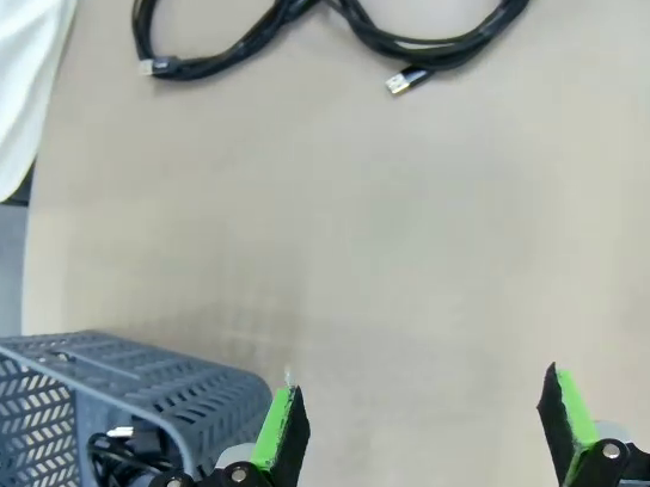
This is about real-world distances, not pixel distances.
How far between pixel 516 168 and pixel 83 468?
472 mm

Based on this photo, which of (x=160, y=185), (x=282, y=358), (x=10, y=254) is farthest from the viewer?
(x=10, y=254)

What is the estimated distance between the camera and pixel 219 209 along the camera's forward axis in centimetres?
32.0

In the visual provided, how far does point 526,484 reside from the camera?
25.3cm

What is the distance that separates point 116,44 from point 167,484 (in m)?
0.404

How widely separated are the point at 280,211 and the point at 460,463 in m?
0.221

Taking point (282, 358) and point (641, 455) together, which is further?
point (282, 358)

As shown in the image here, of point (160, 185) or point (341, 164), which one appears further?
point (160, 185)

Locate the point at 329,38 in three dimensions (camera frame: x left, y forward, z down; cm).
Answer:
(-0.4, 30.2, -15.5)

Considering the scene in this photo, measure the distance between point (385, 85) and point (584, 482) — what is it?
275 mm

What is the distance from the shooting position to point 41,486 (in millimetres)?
297

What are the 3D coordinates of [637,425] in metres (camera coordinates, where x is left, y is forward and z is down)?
(-0.227, 0.234, 0.128)

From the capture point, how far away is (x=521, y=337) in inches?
10.29

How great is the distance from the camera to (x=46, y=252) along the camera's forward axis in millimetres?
372

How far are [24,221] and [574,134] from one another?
79.00 inches

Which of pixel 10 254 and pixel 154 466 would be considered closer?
pixel 154 466

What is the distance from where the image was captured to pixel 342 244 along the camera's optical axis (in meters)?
0.295

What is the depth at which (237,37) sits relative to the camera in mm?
322

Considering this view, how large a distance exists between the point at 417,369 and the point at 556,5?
28.8 cm

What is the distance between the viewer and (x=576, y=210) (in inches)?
10.04

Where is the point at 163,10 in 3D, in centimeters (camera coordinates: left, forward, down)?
(14.9, 34.4, -22.0)

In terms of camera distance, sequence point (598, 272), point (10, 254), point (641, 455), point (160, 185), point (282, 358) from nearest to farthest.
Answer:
point (641, 455)
point (598, 272)
point (282, 358)
point (160, 185)
point (10, 254)

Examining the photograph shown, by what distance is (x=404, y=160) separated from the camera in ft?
0.938
